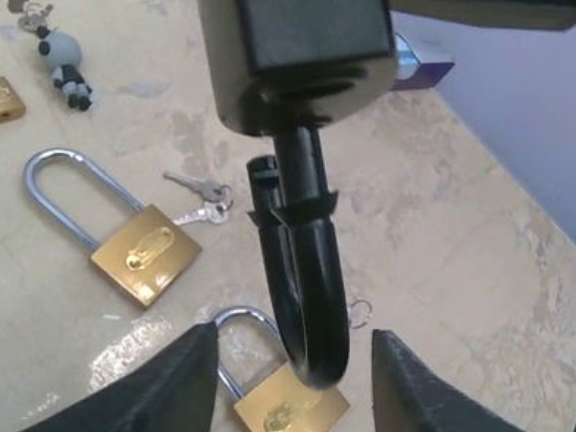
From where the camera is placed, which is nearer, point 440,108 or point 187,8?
point 187,8

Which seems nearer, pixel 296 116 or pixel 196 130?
pixel 296 116

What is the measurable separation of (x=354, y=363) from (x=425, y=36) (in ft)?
1.15

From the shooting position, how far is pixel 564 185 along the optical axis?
0.63m

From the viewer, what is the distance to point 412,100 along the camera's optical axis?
1.933ft

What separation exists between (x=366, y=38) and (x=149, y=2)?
46.2 cm

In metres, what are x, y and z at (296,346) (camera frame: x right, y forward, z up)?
(0.002, 0.111, -0.025)

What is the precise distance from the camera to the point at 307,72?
0.07 m

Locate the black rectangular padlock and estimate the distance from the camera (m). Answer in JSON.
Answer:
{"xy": [288, 12], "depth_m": 0.066}

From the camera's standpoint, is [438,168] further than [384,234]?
Yes

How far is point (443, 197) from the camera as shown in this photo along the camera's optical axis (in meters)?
0.54

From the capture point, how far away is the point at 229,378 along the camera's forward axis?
1.153ft

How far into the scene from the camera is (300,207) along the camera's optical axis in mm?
99

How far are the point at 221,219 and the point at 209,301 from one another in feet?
0.21

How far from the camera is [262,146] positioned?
0.46 meters

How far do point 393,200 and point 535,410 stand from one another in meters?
0.21

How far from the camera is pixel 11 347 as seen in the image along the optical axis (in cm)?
31.1

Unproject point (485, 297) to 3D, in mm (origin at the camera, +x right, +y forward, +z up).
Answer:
(176, 497, -73)
